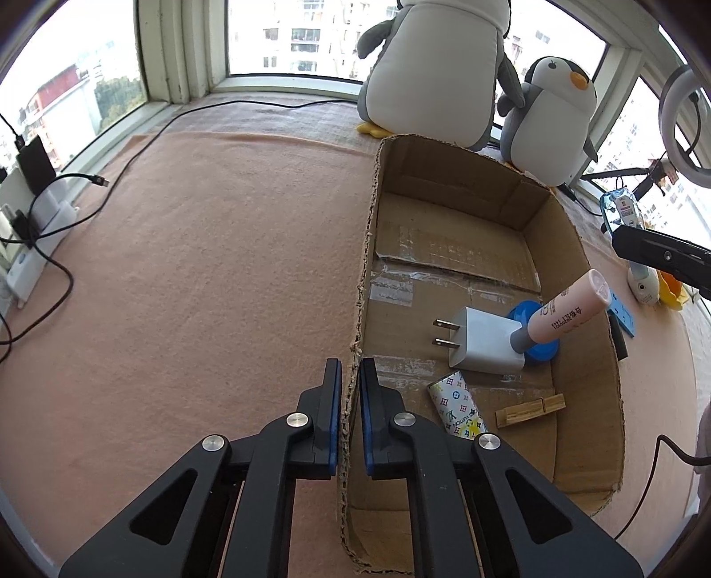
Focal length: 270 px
Question: Find the depth of the point at (495,299).
Answer: 7.5 inches.

Question: I want to know how far the point at (463,344) is from the camera.
Answer: 5.8 inches.

Question: Kindly provide the distance between the point at (495,299) and the point at (517,141).
Answer: 10.3 inches.

